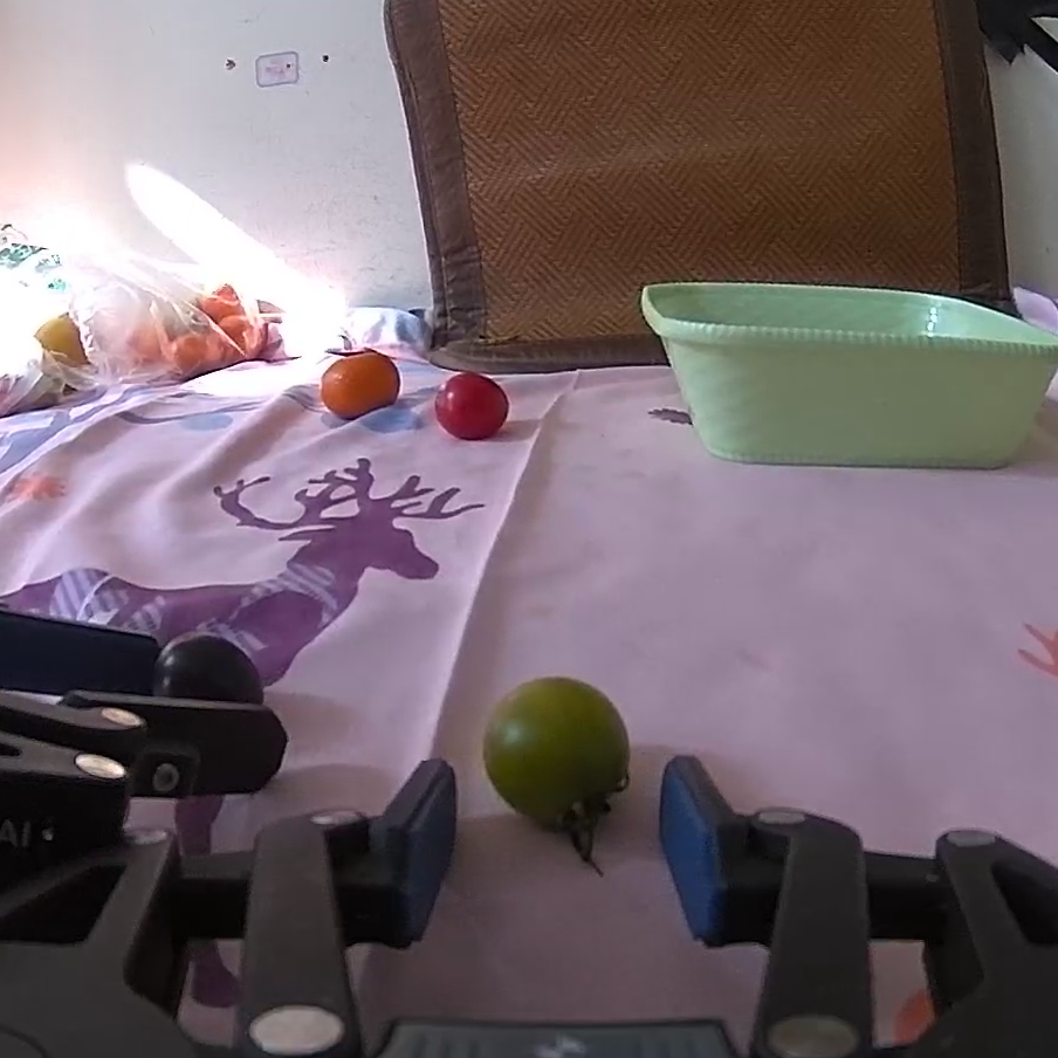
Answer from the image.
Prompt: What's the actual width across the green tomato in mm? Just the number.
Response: 27

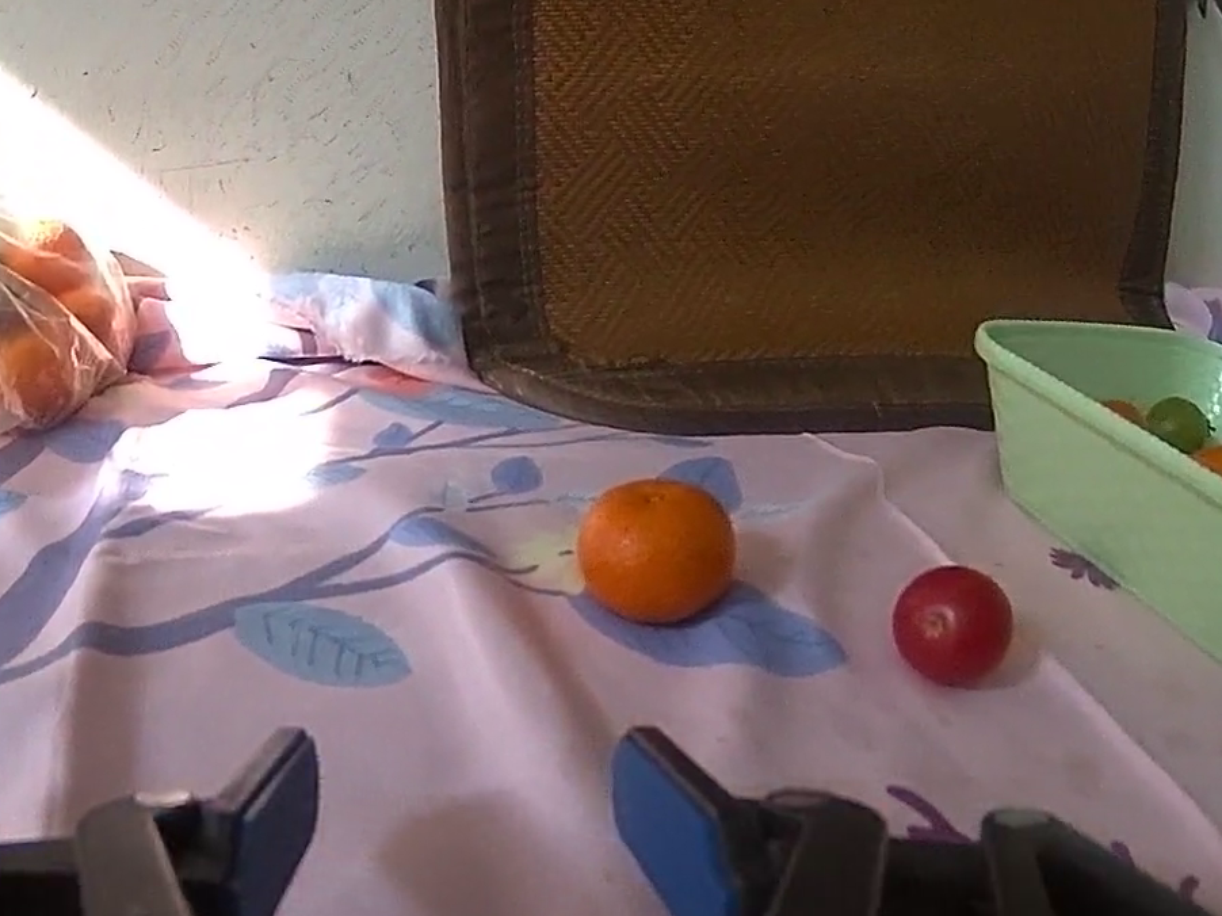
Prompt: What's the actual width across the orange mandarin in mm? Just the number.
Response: 39

